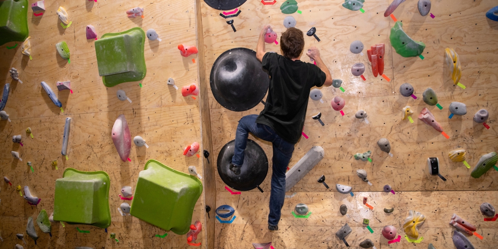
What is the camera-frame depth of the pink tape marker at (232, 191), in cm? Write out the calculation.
Opposite edges: (224, 187), (241, 194)
True size across the view ≈ 19.1 cm
Size in pixels = √((241 − 224)² + (194 − 187)²) = 18 px
Focal length ≈ 310 px
Depth = focal length × true size / size in pixels = 310 × 19.1 / 18 = 328.9 cm
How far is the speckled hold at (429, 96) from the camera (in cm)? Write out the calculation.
Opposite edges: (430, 87), (430, 105)
True size across the view ≈ 16.7 cm
Size in pixels = 105 − 87 = 18 px
Depth = focal length × true size / size in pixels = 310 × 16.7 / 18 = 287.6 cm
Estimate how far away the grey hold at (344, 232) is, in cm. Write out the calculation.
Opposite edges: (337, 236), (349, 226)
True size across the view ≈ 15.6 cm
Size in pixels = √((349 − 337)² + (236 − 226)²) = 16 px
Depth = focal length × true size / size in pixels = 310 × 15.6 / 16 = 302.2 cm
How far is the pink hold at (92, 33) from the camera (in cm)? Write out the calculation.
Opposite edges: (90, 24), (90, 39)
True size across the view ≈ 15.3 cm
Size in pixels = 39 − 24 = 15 px
Depth = focal length × true size / size in pixels = 310 × 15.3 / 15 = 316.2 cm
